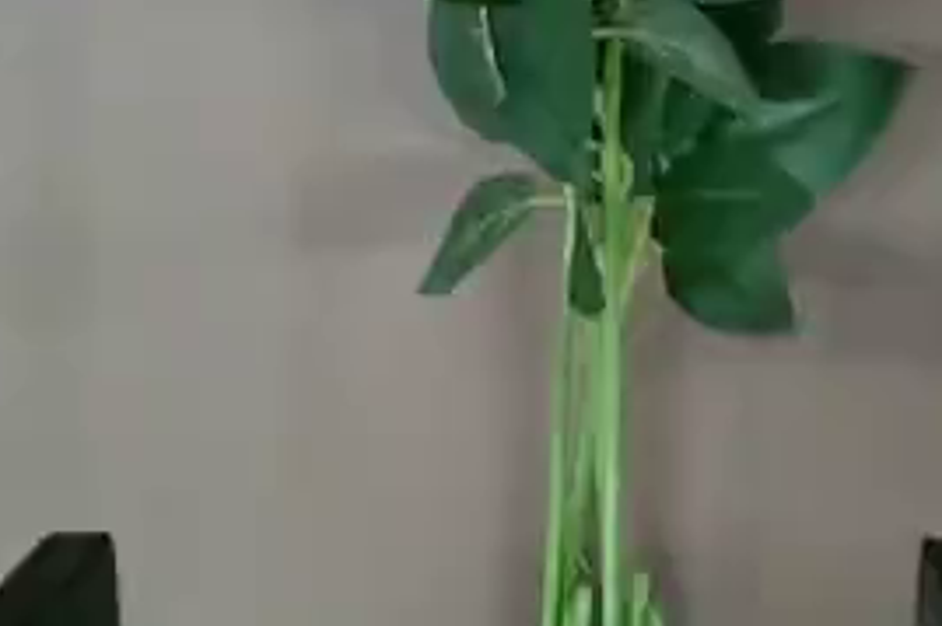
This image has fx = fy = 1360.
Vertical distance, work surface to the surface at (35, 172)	0 millimetres
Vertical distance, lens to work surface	394 millimetres
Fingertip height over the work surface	248 millimetres
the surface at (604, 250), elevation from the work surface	48 millimetres
